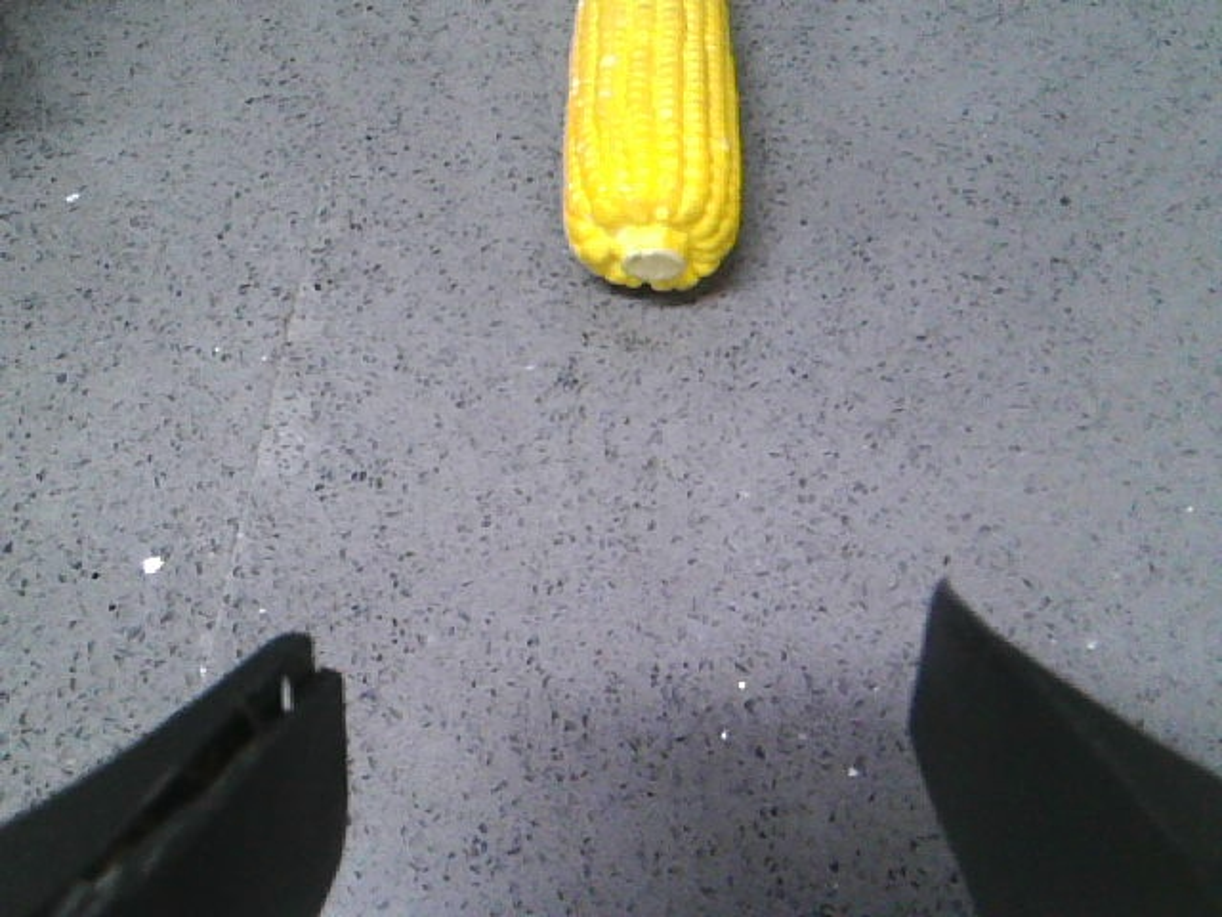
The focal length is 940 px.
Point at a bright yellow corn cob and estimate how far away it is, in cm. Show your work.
Location: (652, 125)
Endpoints: (566, 145), (739, 145)
Size in pixels = 739 - 566 = 173 px
Actual size ≈ 4.9 cm
Distance from the camera = focal length × actual size / size in pixels = 940 × 4.9 / 173 = 26.6 cm
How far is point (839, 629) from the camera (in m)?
0.24
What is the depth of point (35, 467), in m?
0.26
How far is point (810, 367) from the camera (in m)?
0.28
